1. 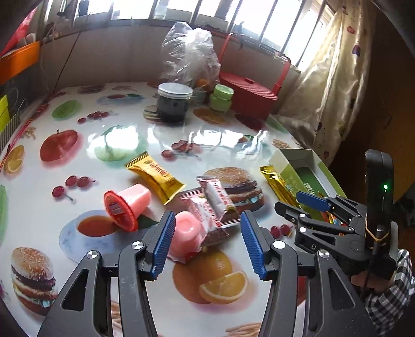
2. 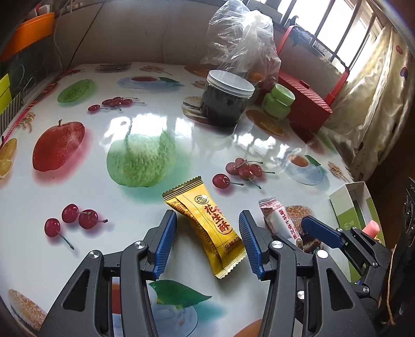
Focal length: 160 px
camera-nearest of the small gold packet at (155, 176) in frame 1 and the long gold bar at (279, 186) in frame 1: the small gold packet
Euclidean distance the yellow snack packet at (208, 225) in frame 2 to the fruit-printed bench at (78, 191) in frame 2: 120 millimeters
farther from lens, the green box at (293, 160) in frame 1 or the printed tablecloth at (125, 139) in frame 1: the green box
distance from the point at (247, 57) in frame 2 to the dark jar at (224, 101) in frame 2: 127 millimeters
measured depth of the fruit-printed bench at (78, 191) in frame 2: 111 millimeters
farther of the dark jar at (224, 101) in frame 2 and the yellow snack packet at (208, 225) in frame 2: the dark jar
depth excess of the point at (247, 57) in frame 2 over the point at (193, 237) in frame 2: 106 millimeters
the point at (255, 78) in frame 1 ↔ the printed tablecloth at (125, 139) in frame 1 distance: 587 millimeters
